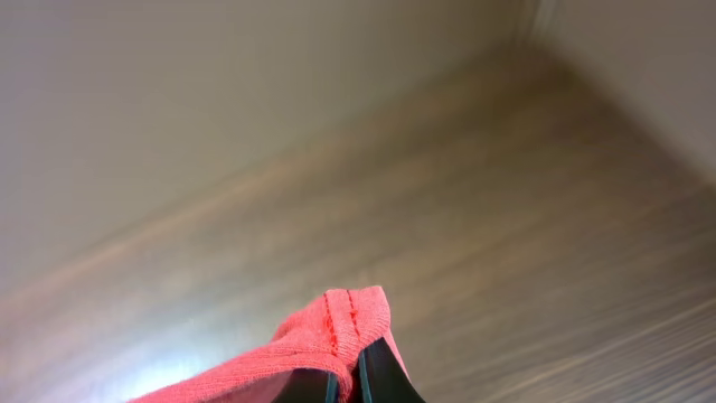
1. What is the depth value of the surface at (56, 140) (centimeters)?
51.6 centimeters
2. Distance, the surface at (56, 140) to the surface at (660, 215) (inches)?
33.6 inches
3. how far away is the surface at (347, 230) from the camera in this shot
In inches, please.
23.9 inches
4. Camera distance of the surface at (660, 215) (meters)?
0.491 meters
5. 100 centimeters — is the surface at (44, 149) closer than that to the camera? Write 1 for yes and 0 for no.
1
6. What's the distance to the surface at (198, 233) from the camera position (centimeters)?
68.6 centimeters
